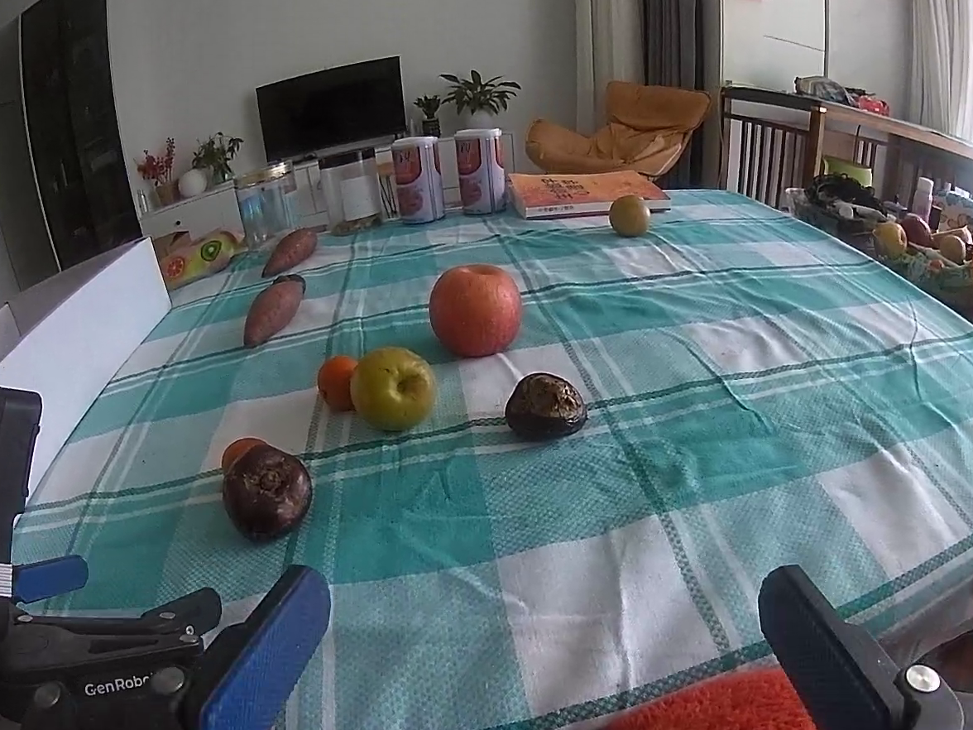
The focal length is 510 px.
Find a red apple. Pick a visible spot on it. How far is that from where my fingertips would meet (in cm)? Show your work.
Where the fingertips would meet: pixel (546, 563), depth ≈ 12.9 cm
Red apple: pixel (476, 299), depth ≈ 33.1 cm
Ahead = object depth − fingertip depth = 33.1 − 12.9 = 20.2 cm
Right of the fingertips ≈ -4.5 cm
Down from the fingertips ≈ -11.8 cm
Total distance = √(ahead² + right² + down²) = √(20.2² + (-4.5)² + (-11.8)²) = 23.8 cm
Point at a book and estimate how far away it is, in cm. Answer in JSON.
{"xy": [535, 194], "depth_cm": 64.5}
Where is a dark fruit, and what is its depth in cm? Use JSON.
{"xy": [265, 486], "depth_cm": 22.2}
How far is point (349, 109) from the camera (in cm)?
239.5
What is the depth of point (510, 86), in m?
2.535
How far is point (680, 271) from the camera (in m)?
0.470
